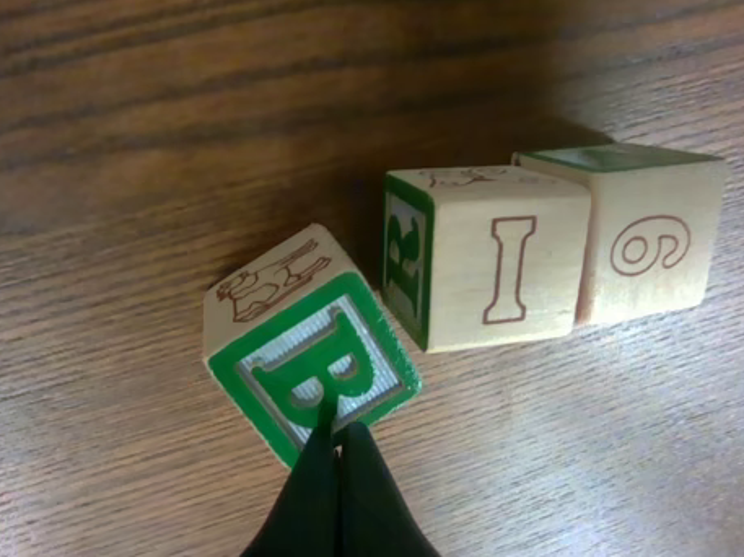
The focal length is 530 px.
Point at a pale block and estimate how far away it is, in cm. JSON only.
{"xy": [301, 346], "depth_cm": 9.0}
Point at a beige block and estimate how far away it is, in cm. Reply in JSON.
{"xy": [656, 184], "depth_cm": 9.7}
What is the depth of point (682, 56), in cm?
12.4
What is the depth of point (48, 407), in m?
0.115
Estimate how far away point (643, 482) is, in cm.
16.8
